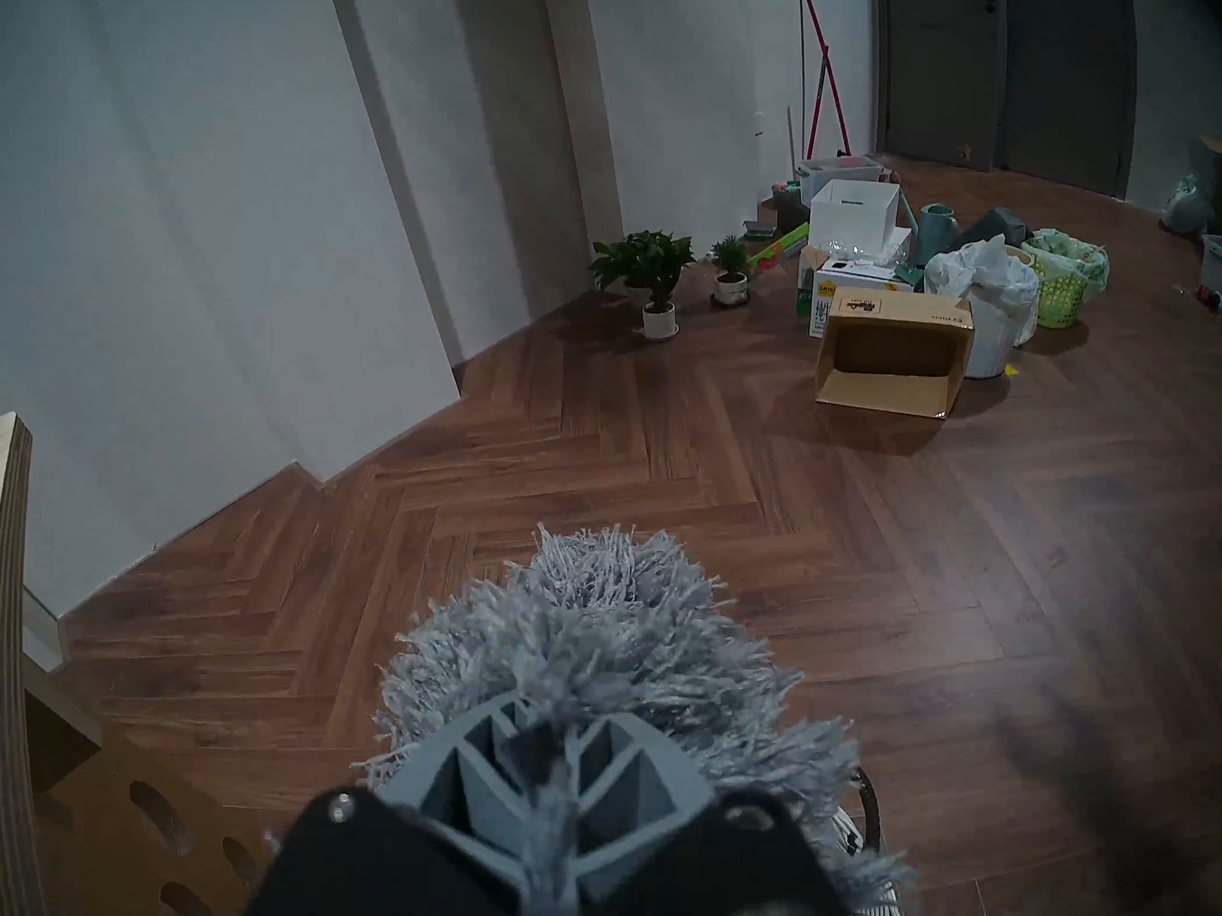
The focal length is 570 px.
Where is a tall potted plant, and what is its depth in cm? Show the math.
Location: (730, 251)
Edge pixels: (730, 236), (732, 305)
Span in pixels = sqrt((732 - 730)^2 + (305 - 236)^2) = 69 px
Real span: about 21.9 cm
Distance from the camera = focal length * real span / span in pixels = 570 * 21.9 / 69 = 180.9 cm
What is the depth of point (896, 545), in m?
1.03
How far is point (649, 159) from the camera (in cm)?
185.2
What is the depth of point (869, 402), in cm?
134.3
